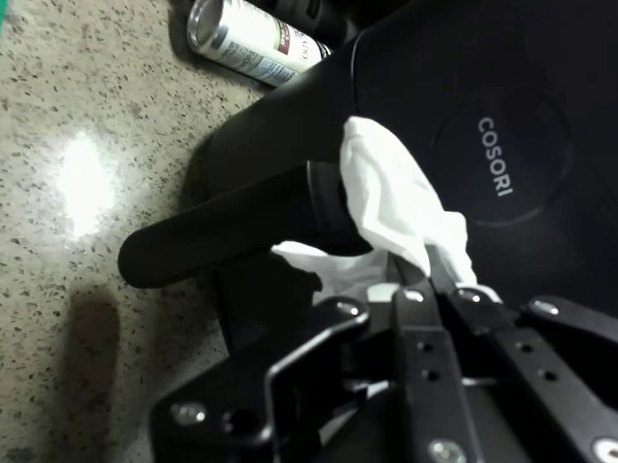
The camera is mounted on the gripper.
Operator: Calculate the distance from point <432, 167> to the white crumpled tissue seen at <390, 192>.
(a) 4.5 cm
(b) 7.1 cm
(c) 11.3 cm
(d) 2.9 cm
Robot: (b) 7.1 cm
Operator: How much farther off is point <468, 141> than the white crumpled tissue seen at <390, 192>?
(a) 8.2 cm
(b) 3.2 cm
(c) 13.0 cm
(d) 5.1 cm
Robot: (d) 5.1 cm
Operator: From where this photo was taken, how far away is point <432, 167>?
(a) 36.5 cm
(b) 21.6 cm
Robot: (b) 21.6 cm
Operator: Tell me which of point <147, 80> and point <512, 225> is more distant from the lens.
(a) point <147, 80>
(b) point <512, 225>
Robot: (a) point <147, 80>
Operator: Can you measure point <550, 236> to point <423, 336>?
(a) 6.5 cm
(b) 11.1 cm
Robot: (b) 11.1 cm
